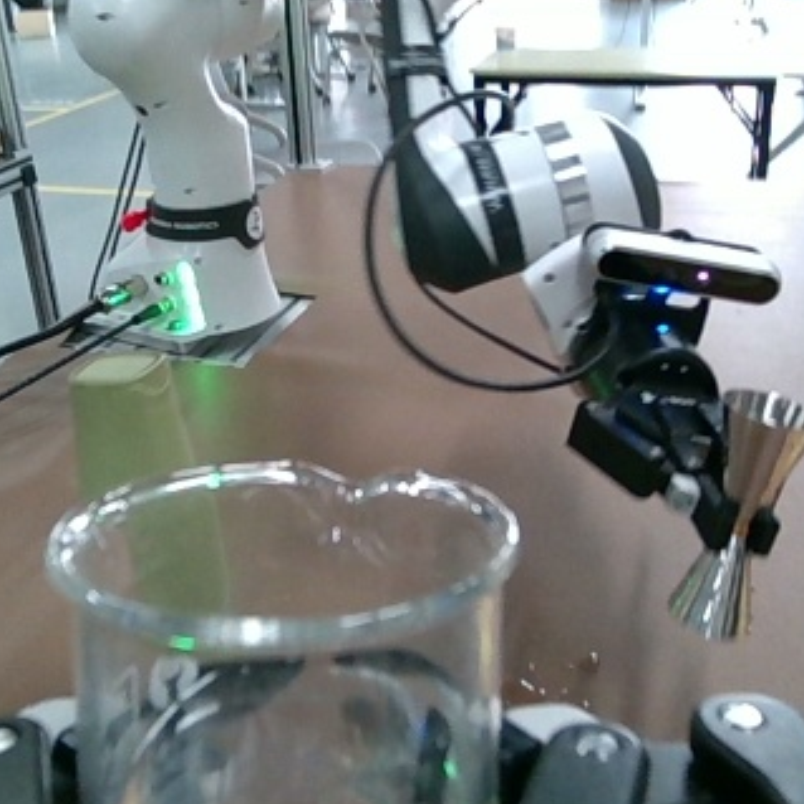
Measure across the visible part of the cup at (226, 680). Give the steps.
Actual span ≈ 5.1 cm
Edge pixels: (79, 680), (497, 680)
Apparent span = 497 - 79 = 418 px
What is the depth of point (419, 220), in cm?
67.5
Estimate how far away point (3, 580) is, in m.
0.70
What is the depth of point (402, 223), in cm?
69.0
